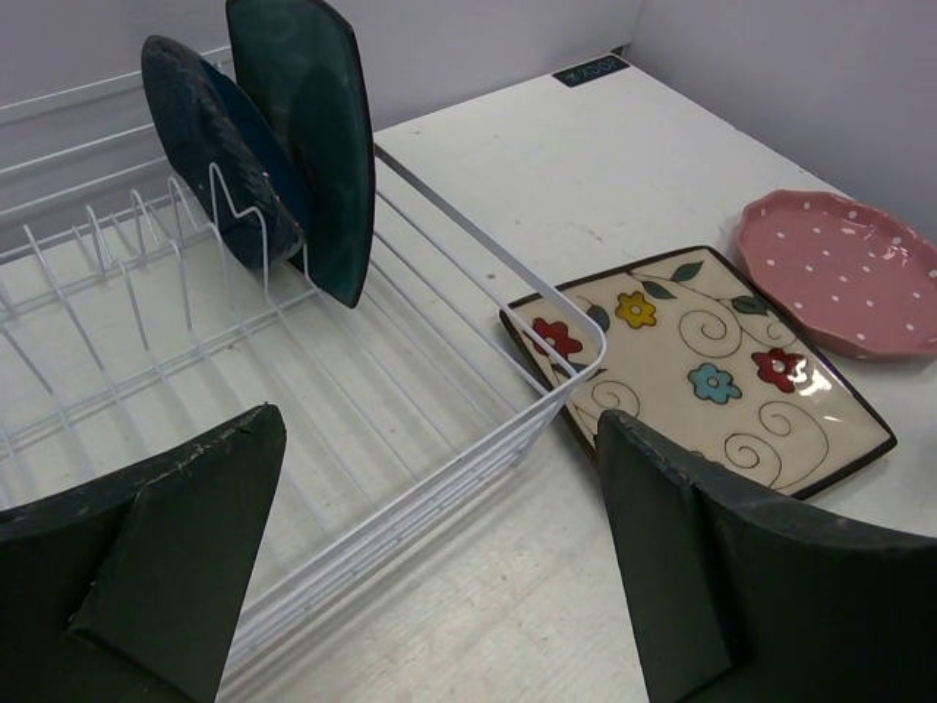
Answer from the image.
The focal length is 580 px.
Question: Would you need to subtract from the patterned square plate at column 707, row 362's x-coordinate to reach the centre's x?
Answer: yes

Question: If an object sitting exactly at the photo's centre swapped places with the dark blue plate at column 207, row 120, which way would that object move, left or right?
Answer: left

